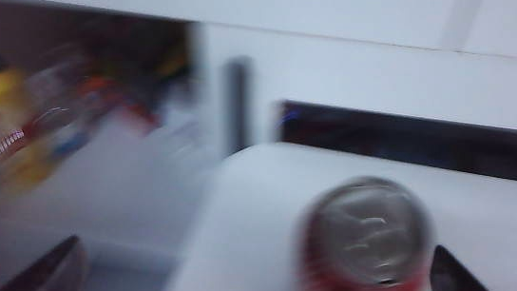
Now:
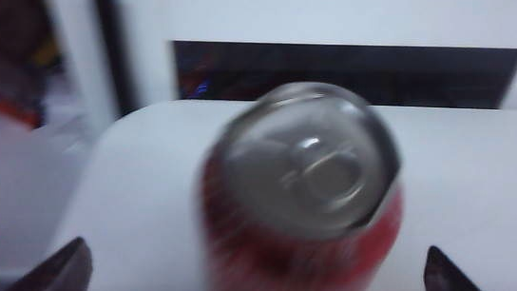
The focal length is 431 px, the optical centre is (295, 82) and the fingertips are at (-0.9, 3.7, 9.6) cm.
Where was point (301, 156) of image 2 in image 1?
[366, 228]
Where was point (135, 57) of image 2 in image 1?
[255, 108]
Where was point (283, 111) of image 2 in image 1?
[359, 195]
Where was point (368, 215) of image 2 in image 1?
[405, 273]
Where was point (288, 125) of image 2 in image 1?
[359, 205]
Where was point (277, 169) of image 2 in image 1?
[349, 234]
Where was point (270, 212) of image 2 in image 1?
[343, 262]
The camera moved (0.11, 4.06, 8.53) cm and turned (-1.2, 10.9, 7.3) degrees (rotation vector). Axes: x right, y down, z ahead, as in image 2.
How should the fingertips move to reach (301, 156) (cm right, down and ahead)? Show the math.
Match in image 1: (366, 228)
Lens distortion: small
With the camera's turn undone = (366, 228) rotated by (1.2, -10.9, -7.3) degrees = (300, 211)
Parallax in y = 211 - 156 = 55 px
Pixels from centre = 211 - 82 = 129 px
Depth = (focal length × move down - pixels from centre × move ahead) / parallax = (431 × 4.06 - 129 × 8.53) / 55 = (1749.86 - 1100.37) / 55 = 649.49 / 55 = 11.8 cm
Right of the camera = (x - centre x) × depth / focal length = (301 - 295) × 11.8 / 431 = 0.2 cm
Down from the camera = (y - centre y) × depth / focal length = (156 - 82) × 11.8 / 431 = 2.0 cm
Offset = (right, down, depth) - fingertips = (0.2, 2.0, 11.8) - (-0.9, 3.7, 9.6) = (1.1, -1.7, 2.2) cm
Between the fingers? no
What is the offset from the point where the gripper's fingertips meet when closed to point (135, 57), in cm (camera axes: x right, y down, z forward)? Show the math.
Match in image 1: (255, 108)
Lens distortion: small
With the camera's turn undone = (255, 108) rotated by (1.2, -10.9, -7.3) degrees = (173, 110)
Parallax in y = 110 - 57 = 53 px
Pixels from centre = 110 - 82 = 28 px
Depth = (focal length × move down - pixels from centre × move ahead) / parallax = (431 × 4.06 - 28 × 8.53) / 53 = (1749.86 - 238.84) / 53 = 1511.02 / 53 = 28.5 cm
Right of the camera = (x - centre x) × depth / focal length = (135 - 295) × 28.5 / 431 = -10.6 cm
Down from the camera = (y - centre y) × depth / focal length = (57 - 82) × 28.5 / 431 = -1.7 cm
Offset = (right, down, depth) - fingertips = (-10.6, -1.7, 28.5) - (-0.9, 3.7, 9.6) = (-9.7, -5.4, 18.9) cm
Between the fingers? no
